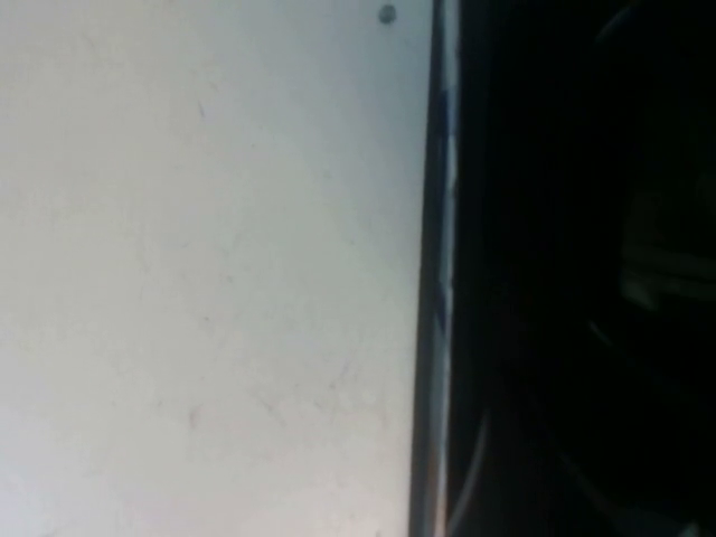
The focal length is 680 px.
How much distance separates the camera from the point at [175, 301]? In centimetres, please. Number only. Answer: 15.2
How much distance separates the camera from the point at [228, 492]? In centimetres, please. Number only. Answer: 16.0
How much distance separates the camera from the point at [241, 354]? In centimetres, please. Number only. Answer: 15.3
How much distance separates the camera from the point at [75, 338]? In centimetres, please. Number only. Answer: 15.6
